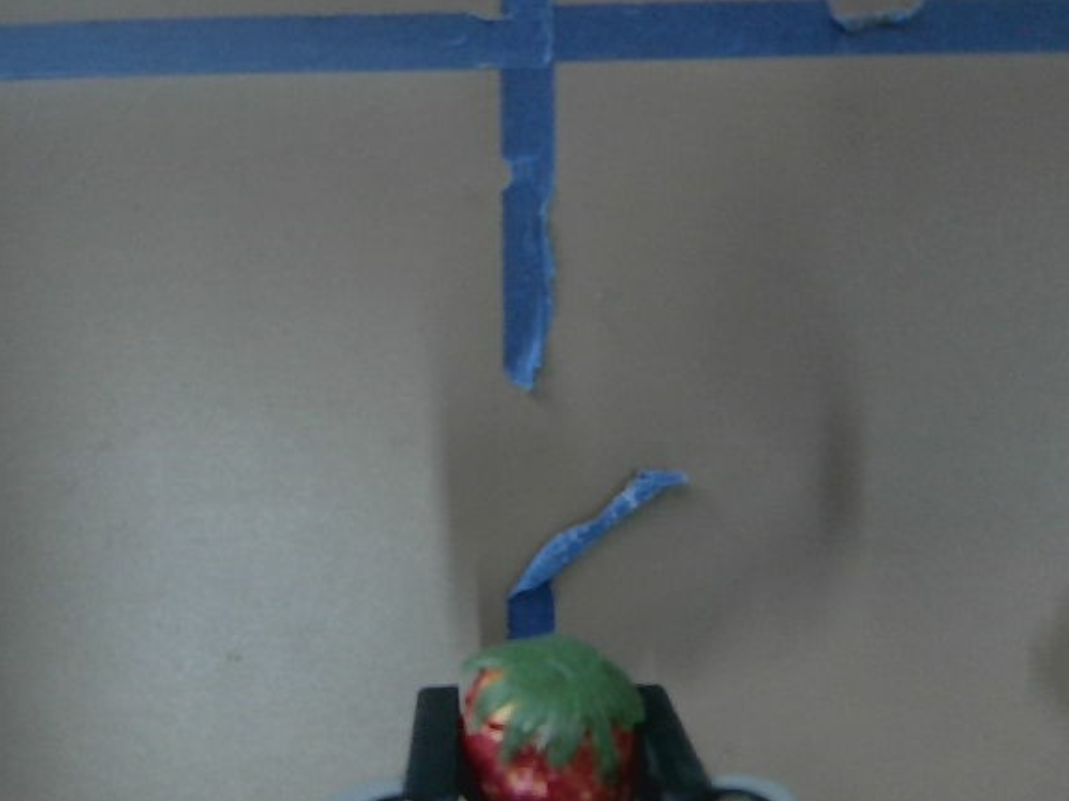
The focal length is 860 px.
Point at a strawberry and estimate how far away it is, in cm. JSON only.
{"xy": [550, 716], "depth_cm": 13.0}
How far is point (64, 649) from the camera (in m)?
0.173
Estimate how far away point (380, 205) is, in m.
0.160
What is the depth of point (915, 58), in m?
0.154
